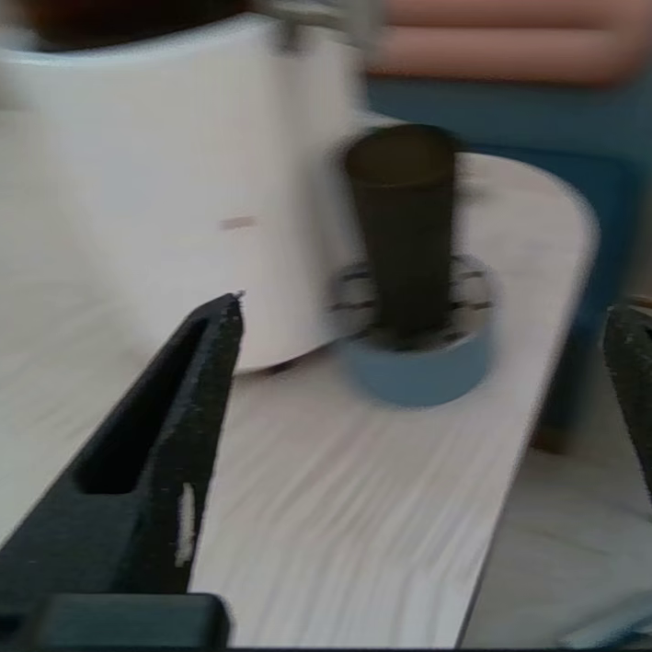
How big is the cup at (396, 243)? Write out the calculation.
Physical span ≈ 13.7 cm
Endpoints: (391, 335), (403, 124)
Span in pixels = sqrt((403 - 391)^2 + (335 - 124)^2) = 211 px
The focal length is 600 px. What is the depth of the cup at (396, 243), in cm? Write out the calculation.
Distance = focal length * physical span / span in pixels = 600 * 13.7 / 211 = 39.0 cm
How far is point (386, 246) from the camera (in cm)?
36.0
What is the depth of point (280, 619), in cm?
32.5
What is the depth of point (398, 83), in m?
1.247
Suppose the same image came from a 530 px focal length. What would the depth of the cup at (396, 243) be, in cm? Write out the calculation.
Distance = focal length * physical span / span in pixels = 530 * 13.7 / 211 = 34.4 cm
